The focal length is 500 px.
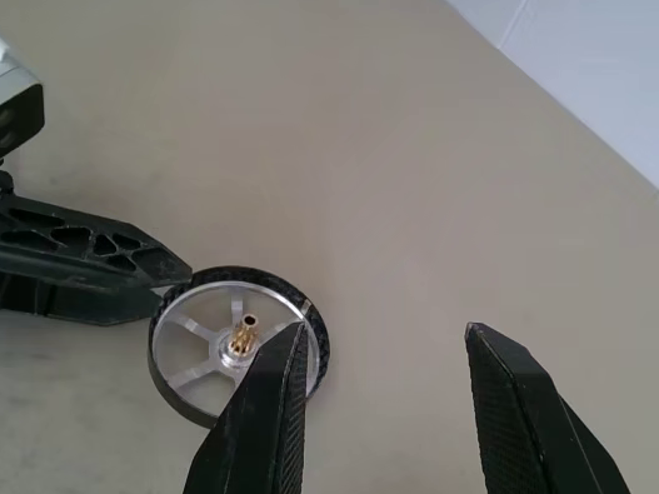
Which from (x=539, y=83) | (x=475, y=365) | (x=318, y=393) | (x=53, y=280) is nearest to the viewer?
(x=475, y=365)

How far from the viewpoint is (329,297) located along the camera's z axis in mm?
282

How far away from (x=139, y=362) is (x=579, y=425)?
0.195 m

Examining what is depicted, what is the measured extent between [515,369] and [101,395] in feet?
0.603

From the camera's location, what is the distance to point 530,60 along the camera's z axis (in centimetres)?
63.9

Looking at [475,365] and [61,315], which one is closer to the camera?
[475,365]

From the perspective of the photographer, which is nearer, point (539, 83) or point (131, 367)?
point (131, 367)

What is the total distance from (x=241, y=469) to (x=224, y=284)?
0.588 feet

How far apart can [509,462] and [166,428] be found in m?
0.167

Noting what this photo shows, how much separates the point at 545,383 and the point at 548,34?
65.2 cm

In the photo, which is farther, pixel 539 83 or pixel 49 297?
pixel 539 83

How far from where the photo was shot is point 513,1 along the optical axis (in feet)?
2.130

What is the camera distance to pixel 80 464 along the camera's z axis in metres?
0.186

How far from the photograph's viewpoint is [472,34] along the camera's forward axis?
71.8cm

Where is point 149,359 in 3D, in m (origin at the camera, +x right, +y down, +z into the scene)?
(-0.080, 0.050, 0.219)

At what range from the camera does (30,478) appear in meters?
0.178

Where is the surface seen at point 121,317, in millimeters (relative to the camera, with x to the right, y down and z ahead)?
(-95, 32, 225)

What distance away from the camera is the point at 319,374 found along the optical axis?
23.0 cm

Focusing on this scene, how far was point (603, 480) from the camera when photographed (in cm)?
6.3

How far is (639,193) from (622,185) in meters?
0.021

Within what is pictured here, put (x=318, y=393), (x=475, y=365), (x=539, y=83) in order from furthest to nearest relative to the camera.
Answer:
(x=539, y=83)
(x=318, y=393)
(x=475, y=365)

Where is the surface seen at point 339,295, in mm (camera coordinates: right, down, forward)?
(6, 28, 284)

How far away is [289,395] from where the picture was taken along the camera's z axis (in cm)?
7.7
